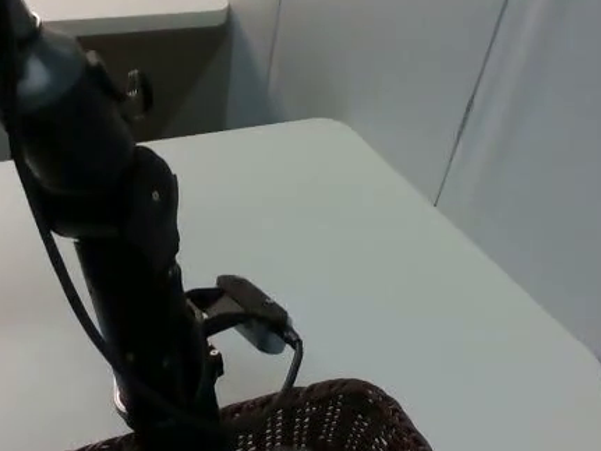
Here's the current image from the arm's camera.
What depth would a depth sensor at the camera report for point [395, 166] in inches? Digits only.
41.8
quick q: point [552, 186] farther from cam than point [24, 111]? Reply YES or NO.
YES
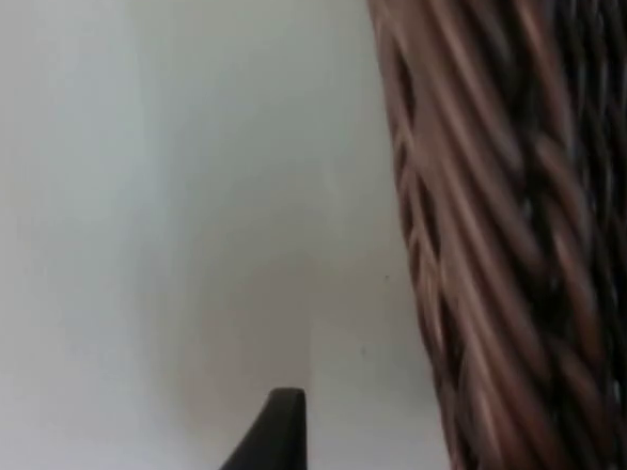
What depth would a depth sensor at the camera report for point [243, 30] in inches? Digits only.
5.4
